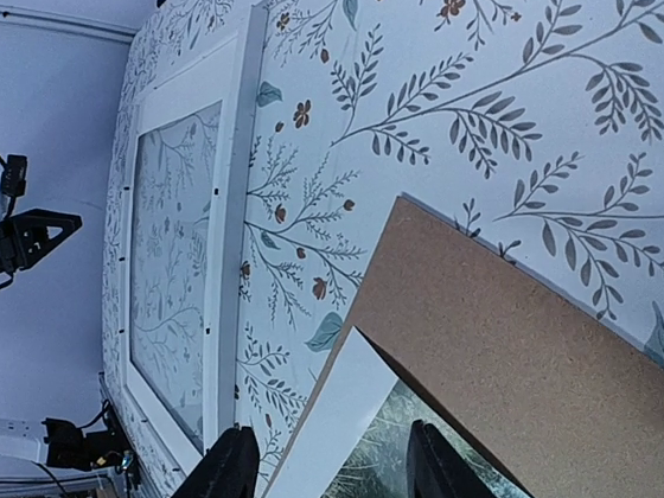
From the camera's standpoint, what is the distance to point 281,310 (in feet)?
0.779

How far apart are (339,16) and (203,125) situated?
17.7 centimetres

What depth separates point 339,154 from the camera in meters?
0.202

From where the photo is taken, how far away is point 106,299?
685 mm

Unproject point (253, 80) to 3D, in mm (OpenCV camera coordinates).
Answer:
(-55, -118, 262)

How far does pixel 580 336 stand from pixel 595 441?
3.7 cm

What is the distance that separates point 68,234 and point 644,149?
21.89 inches

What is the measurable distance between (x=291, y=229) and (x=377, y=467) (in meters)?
0.137

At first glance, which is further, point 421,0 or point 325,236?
point 325,236

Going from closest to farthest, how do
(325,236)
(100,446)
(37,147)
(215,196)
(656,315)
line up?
(656,315) → (325,236) → (215,196) → (100,446) → (37,147)

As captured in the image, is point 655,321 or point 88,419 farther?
point 88,419

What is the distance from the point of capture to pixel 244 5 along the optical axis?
29.1 centimetres

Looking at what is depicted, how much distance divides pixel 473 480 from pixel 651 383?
0.075m

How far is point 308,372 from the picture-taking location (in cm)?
21.7

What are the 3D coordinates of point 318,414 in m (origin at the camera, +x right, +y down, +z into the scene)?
(-0.007, 0.090, 0.207)

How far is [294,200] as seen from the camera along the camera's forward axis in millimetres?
229

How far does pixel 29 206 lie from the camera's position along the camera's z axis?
62.7 centimetres

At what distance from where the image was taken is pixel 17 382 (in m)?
0.644

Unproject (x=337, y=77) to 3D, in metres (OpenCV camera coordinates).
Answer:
(0.003, -0.092, 0.204)

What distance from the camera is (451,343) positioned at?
151 mm

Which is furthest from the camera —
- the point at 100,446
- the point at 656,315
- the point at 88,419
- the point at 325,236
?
the point at 88,419

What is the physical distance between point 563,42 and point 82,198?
82.3 centimetres

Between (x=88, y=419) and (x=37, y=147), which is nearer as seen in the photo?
(x=37, y=147)
